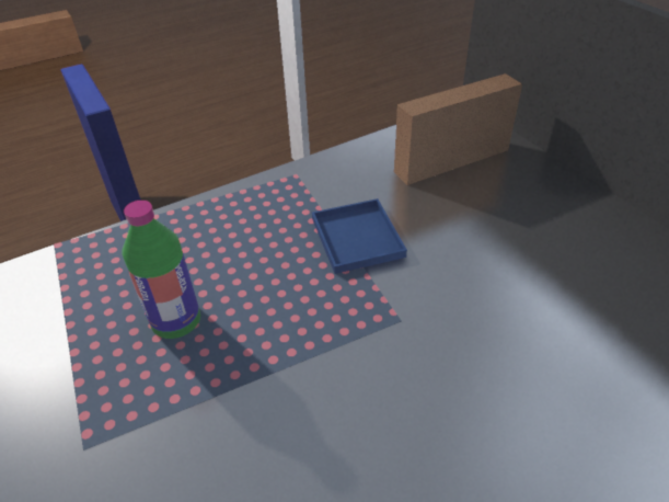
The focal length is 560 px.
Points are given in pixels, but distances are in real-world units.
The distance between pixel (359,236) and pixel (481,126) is 30.5 cm.
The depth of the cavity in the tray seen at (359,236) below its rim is 1.2 cm.
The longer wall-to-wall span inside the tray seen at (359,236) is 12.2 cm.
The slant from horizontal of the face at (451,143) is 90°.
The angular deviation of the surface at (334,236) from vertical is 90°.
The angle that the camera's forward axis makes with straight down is 46°.
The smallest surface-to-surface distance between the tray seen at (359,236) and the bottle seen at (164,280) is 19.6 cm.
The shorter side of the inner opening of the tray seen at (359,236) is 10.6 cm.
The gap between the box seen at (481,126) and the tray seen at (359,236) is 7.8 cm.
